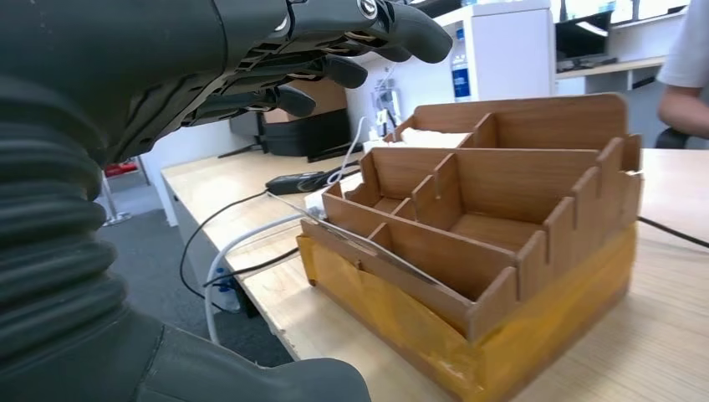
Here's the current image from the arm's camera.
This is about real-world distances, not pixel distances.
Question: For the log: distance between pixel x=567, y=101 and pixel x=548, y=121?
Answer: around 1.9 cm

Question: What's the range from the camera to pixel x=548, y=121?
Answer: around 26.3 cm

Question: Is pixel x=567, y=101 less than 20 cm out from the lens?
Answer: no

